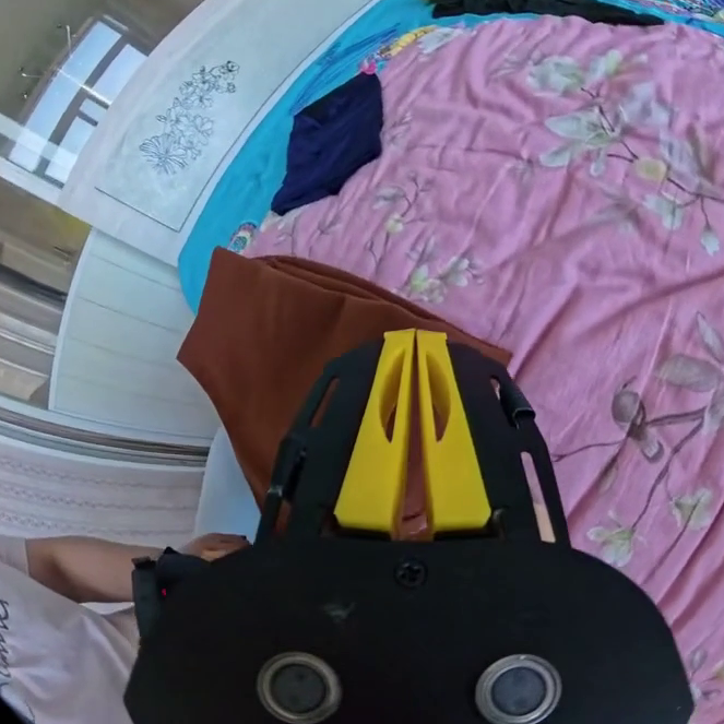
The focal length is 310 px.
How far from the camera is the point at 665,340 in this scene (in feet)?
0.479

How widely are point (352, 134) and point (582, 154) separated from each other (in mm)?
372

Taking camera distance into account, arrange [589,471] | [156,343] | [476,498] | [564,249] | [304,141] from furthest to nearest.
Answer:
[156,343]
[304,141]
[564,249]
[589,471]
[476,498]

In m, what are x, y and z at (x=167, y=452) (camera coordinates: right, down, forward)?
(-0.995, 0.465, 1.388)

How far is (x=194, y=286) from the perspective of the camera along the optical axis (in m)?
0.782

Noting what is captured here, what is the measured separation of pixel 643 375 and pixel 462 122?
0.351 meters

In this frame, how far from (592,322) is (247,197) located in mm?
792

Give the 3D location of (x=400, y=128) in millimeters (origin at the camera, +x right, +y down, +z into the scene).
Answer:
(44, -339, 365)

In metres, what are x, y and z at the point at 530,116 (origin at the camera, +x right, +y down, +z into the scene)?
(0.179, -0.276, 0.239)

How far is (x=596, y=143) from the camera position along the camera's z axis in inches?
7.48

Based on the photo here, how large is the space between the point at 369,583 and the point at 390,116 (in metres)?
0.548

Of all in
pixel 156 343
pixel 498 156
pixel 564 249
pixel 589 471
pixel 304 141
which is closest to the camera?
pixel 589 471

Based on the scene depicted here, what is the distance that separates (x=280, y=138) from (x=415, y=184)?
0.598 metres

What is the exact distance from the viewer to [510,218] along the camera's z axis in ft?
0.793

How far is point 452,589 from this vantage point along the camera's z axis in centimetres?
4.4

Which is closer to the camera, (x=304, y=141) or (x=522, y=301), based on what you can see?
(x=522, y=301)

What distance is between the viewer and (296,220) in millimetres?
470

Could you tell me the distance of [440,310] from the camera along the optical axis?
0.873 ft

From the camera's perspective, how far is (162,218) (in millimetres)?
805

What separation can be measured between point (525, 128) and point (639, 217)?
0.168 metres

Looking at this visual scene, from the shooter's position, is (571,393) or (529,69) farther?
(529,69)

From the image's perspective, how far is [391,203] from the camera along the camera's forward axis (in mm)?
338

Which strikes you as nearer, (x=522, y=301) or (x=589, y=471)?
(x=589, y=471)
